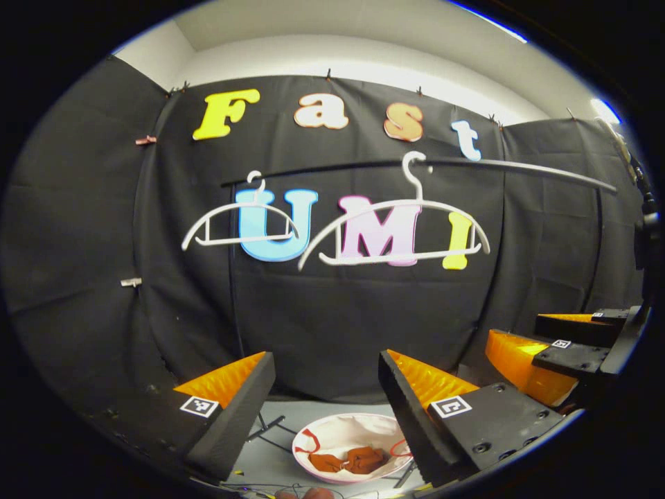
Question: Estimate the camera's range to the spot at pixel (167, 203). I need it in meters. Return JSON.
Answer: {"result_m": 0.736}

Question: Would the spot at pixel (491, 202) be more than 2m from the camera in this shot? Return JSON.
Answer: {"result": false}

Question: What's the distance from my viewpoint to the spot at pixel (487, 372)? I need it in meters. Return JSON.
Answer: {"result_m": 0.852}

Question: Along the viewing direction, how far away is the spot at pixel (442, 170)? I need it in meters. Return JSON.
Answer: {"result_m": 0.885}

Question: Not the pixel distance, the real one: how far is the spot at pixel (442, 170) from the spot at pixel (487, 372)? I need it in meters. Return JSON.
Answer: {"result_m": 1.283}

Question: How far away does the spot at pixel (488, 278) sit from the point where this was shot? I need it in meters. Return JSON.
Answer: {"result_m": 0.968}

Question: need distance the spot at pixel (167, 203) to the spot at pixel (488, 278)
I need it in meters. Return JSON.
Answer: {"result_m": 1.618}

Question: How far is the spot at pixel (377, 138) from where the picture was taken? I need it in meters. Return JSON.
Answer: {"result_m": 0.856}

